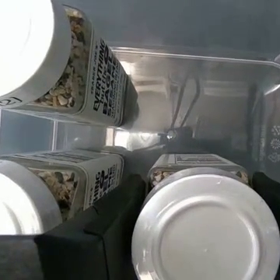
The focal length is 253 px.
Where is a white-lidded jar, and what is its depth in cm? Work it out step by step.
Location: (206, 232)
Edge pixels: (135, 223), (277, 223)
Apparent size = 277 - 135 = 142 px
Actual size ~ 4.1 cm
Distance from the camera = focal length * actual size / apparent size = 253 * 4.1 / 142 = 7.3 cm
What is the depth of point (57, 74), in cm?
8.2
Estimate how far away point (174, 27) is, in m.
0.150
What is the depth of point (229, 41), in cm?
16.5
